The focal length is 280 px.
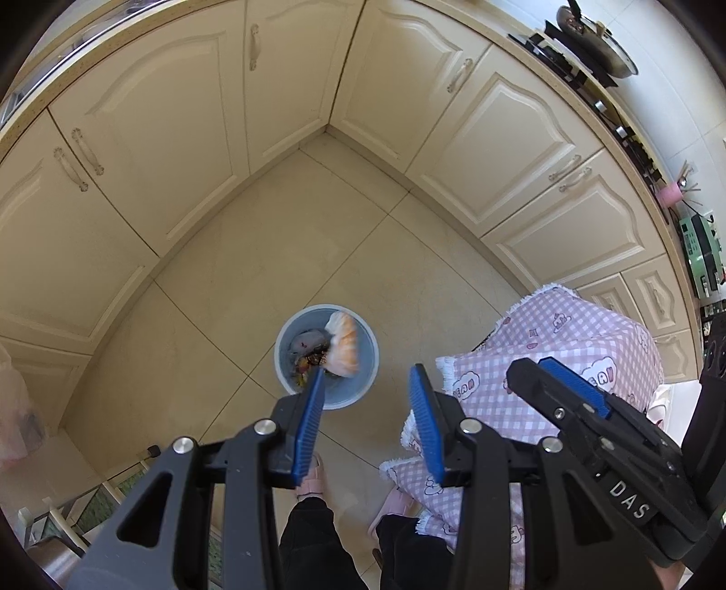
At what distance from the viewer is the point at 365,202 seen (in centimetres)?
106.3

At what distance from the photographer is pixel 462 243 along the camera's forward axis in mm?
1141

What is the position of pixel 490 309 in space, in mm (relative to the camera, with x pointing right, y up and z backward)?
(527, -26, -1103)

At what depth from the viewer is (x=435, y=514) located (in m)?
0.446

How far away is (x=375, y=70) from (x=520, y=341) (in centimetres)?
95.3

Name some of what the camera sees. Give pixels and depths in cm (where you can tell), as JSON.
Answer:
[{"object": "stove", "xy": [581, 54]}, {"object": "pale tiled floor", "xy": [272, 253], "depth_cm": 91.4}, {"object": "round blue bin", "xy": [363, 376], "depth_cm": 68.3}, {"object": "cream cabinet doors", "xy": [150, 150], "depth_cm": 40.4}]

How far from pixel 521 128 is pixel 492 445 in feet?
2.834

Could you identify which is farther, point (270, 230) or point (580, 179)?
point (270, 230)

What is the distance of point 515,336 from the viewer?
653mm

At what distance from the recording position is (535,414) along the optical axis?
0.348 m

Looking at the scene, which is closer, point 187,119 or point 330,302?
point 187,119

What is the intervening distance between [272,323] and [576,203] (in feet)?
3.443

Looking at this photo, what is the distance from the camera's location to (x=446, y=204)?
1042mm

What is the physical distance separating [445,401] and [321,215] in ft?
3.258

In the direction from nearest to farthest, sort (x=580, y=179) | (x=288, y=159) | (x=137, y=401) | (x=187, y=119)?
1. (x=187, y=119)
2. (x=580, y=179)
3. (x=137, y=401)
4. (x=288, y=159)

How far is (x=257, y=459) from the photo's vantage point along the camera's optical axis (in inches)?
2.49

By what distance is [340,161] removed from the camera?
3.552ft

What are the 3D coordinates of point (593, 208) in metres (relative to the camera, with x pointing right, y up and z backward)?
(0.703, 0.292, -0.611)
